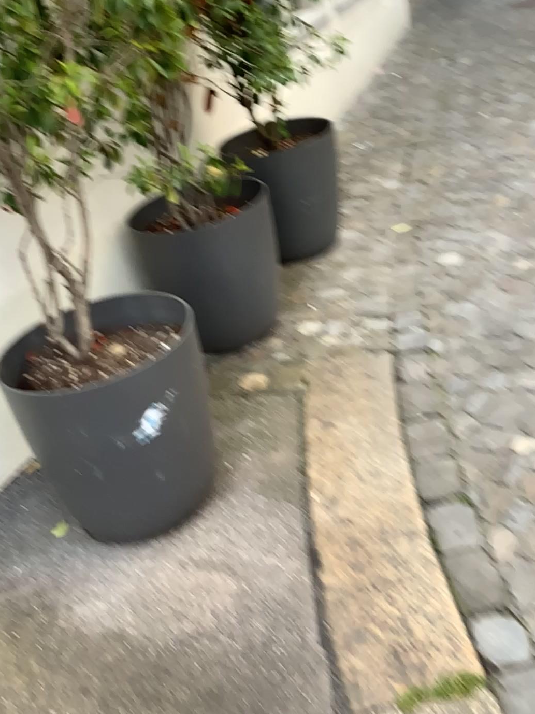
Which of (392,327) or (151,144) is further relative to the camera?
(392,327)

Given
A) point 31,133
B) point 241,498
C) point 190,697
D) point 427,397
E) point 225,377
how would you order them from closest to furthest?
point 190,697, point 31,133, point 241,498, point 427,397, point 225,377

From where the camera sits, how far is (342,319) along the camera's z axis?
319 centimetres

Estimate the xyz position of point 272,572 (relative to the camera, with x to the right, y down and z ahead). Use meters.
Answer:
(0.01, 0.53, 2.09)

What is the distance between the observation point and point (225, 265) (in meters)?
2.94

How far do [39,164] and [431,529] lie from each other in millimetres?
1352

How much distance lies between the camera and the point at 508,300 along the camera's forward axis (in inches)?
118

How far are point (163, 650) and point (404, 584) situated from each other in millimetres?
575

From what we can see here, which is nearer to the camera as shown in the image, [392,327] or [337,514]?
[337,514]

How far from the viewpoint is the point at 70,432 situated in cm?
205

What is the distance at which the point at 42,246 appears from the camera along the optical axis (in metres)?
2.21

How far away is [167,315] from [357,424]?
68cm

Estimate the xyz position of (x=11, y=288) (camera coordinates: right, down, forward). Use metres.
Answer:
(-0.84, -0.22, 2.73)

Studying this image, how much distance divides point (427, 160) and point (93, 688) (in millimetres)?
3583

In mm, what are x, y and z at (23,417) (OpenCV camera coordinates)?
(-605, 149, 2069)

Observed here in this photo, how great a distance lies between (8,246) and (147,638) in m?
1.38

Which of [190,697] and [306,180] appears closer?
[190,697]

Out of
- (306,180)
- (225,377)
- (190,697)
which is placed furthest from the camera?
(306,180)

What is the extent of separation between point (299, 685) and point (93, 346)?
102 cm

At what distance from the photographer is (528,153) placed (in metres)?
4.32

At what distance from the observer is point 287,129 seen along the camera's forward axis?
139 inches

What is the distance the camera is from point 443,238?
12.0 ft

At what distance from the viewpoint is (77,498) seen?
2.20 metres
